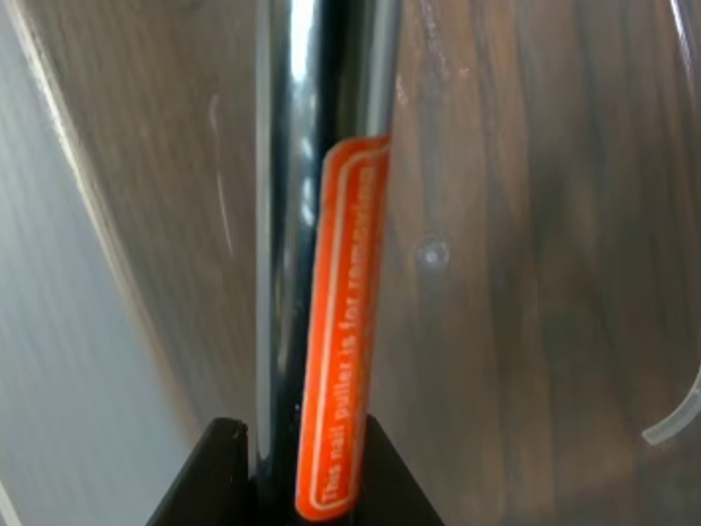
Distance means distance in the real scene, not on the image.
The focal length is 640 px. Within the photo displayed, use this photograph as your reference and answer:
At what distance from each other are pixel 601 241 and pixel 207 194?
111 millimetres

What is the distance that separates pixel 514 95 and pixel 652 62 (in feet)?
0.13

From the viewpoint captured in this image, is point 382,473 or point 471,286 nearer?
point 382,473

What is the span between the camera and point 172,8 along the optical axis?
15.6 cm

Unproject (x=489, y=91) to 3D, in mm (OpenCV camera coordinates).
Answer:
(37, -46, 174)

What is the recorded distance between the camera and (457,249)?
7.14 inches

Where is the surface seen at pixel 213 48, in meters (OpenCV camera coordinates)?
(-0.035, -0.055, 0.160)

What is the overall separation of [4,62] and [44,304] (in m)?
0.06

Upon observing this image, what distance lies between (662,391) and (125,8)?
0.610ft

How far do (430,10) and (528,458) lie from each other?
131 mm

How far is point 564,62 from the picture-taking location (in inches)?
6.93

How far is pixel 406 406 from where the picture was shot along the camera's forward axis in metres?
0.19

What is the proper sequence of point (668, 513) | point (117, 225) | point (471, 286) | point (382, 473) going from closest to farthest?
point (382, 473) → point (117, 225) → point (471, 286) → point (668, 513)

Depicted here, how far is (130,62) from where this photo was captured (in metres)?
0.16

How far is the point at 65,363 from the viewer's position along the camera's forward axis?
6.65 inches

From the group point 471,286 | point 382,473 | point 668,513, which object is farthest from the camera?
point 668,513

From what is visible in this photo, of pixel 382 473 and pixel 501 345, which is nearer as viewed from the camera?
pixel 382 473

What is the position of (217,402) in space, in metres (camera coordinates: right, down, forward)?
(-0.038, 0.039, 0.178)

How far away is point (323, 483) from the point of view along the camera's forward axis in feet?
0.22

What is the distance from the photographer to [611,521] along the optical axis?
0.21 metres

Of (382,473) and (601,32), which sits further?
(601,32)

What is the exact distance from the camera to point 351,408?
6.6 cm
